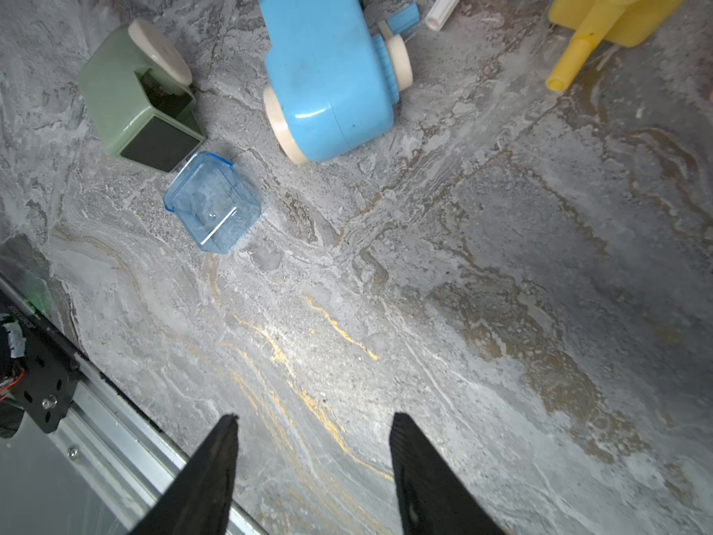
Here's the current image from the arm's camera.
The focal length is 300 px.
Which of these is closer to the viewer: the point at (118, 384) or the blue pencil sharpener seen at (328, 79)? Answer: The blue pencil sharpener seen at (328, 79)
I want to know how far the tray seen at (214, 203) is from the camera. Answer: 22.9 cm
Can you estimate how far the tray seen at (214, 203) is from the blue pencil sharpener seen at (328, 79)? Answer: 13.3 cm
